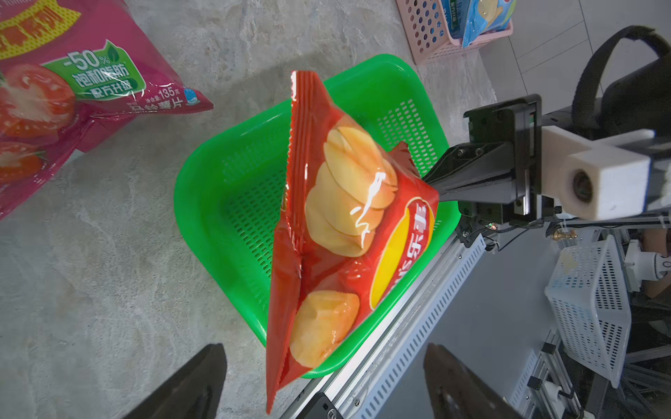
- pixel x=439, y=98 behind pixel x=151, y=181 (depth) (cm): 25
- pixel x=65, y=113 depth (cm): 18
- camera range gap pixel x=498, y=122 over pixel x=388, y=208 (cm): 8
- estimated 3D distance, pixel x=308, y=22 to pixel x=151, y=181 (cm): 33
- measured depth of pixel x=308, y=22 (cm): 38
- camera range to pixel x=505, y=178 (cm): 19
